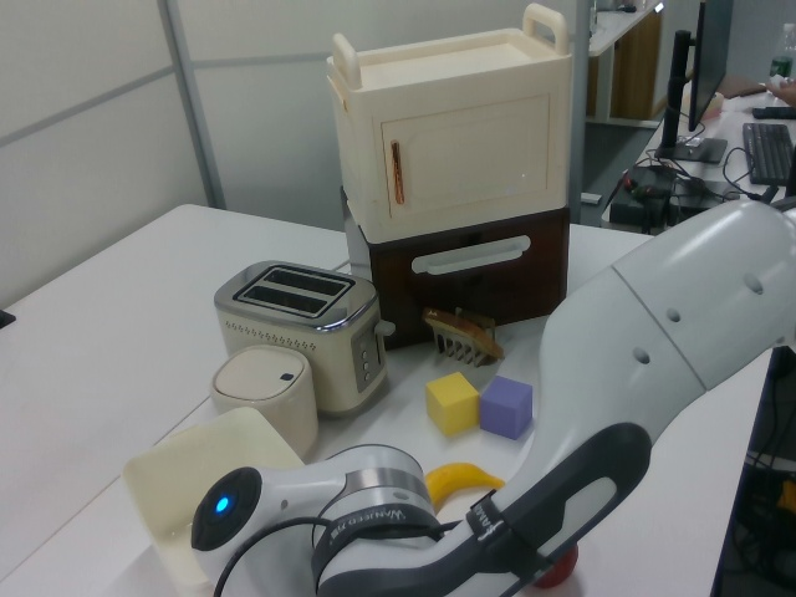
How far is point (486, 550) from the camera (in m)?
0.473
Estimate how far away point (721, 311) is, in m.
0.478
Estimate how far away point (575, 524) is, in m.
0.484
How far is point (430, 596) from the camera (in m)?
0.476
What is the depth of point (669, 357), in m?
0.486
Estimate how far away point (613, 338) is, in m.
0.492
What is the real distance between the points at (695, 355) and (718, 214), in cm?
9.6
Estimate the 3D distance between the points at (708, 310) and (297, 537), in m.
0.328
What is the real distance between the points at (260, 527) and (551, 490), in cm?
20.7
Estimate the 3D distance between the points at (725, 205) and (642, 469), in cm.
18.5
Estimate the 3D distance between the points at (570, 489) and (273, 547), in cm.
21.7
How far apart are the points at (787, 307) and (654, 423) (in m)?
0.111
